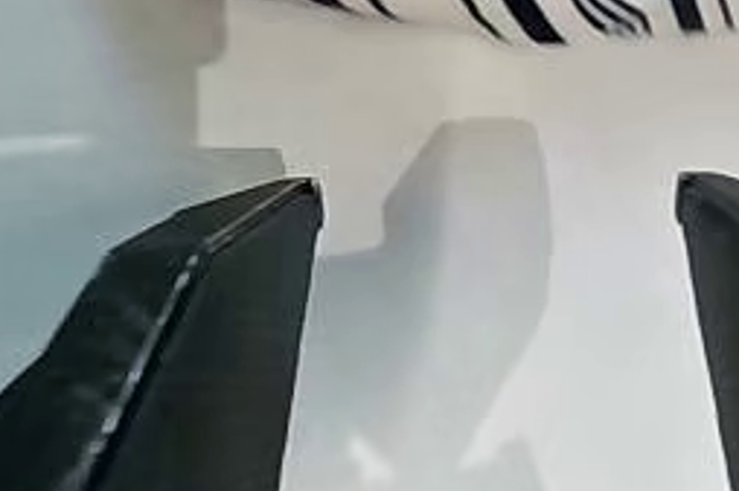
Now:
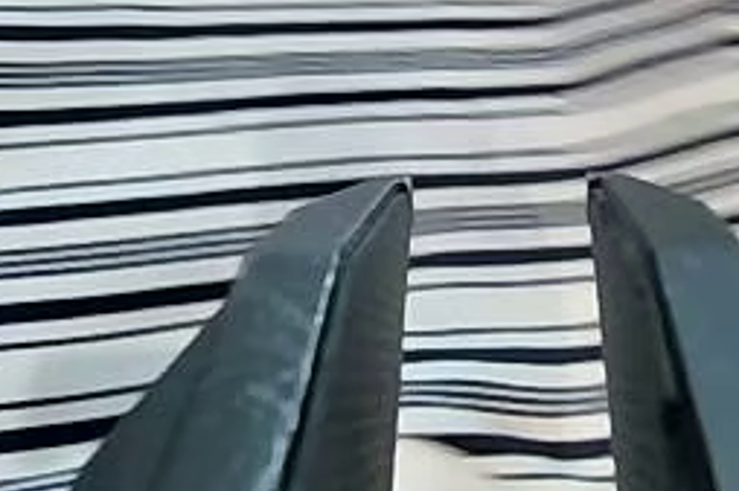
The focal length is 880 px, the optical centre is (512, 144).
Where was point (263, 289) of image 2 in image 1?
on the gripper
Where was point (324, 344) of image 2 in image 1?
on the gripper
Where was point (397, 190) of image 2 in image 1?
on the gripper
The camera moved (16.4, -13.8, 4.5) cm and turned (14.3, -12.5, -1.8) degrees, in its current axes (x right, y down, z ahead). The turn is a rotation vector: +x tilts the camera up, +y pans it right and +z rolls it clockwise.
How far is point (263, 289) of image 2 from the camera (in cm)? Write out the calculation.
In image 1: it moves with the camera, so can't triangulate
Depth by eye ≈ 7.1 cm
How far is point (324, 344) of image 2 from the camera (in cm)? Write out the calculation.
In image 1: it moves with the camera, so can't triangulate
Depth by eye ≈ 6.7 cm
